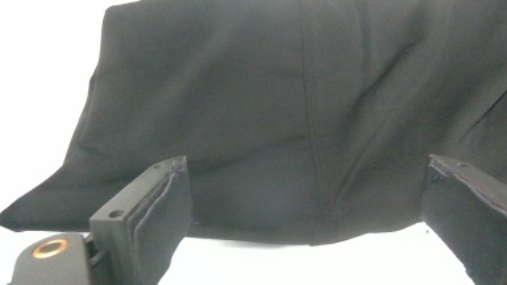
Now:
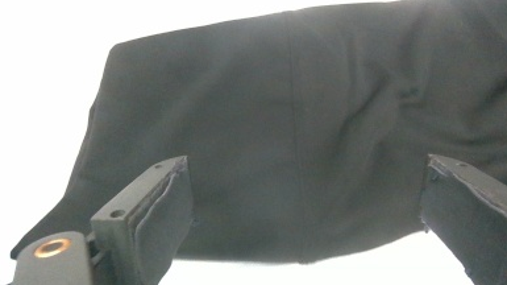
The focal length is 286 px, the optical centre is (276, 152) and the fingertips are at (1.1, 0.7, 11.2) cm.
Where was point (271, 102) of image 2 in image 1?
[281, 72]
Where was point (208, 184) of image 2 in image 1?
[213, 155]
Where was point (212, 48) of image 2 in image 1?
[216, 12]
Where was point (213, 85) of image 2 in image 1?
[219, 52]
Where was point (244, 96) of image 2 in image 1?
[251, 66]
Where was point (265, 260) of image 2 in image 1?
[274, 241]
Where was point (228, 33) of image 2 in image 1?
out of view
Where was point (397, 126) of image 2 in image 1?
[413, 100]
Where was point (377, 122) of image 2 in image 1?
[393, 96]
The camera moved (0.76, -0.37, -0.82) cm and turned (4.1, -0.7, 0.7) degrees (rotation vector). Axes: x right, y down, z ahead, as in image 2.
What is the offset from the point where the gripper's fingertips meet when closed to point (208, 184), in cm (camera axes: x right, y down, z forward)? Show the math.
In image 1: (213, 155)
Lens distortion: small
Without the rotation = (213, 155) rotated by (-4.1, 0.7, -0.7) degrees = (217, 176)
Shift in x = 217 - 208 = 9 px, too small to triangulate
Depth by eye: about 15.6 cm
Right of the camera = (x - centre x) * depth / focal length = (208 - 276) * 15.6 / 286 = -3.7 cm
Down from the camera = (y - centre y) * depth / focal length = (184 - 152) * 15.6 / 286 = 1.7 cm
Offset = (right, down, depth) - fingertips = (-3.7, 1.7, 15.6) - (1.1, 0.7, 11.2) = (-4.8, 1.0, 4.4) cm
Between the fingers? no
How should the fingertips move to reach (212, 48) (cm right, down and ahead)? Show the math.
In image 1: (216, 12)
Lens distortion: small
Without the rotation = (216, 12) rotated by (-4.1, 0.7, -0.7) degrees = (220, 38)
Shift in y = 38 - 48 = -10 px
Pixels from centre = 38 - 152 = -114 px
Depth = (focal length * move down - pixels from centre * move ahead) / shift = (286 * (-0.37) - (-114) * (-0.82)) / (-10) = (-105.82 - 93.48) / (-10) = -199.3 / (-10) = 19.9 cm
Right of the camera = (x - centre x) * depth / focal length = (212 - 276) * 19.9 / 286 = -4.5 cm
Down from the camera = (y - centre y) * depth / focal length = (48 - 152) * 19.9 / 286 = -7.2 cm
Offset = (right, down, depth) - fingertips = (-4.5, -7.2, 19.9) - (1.1, 0.7, 11.2) = (-5.6, -7.9, 8.7) cm
Between the fingers? no
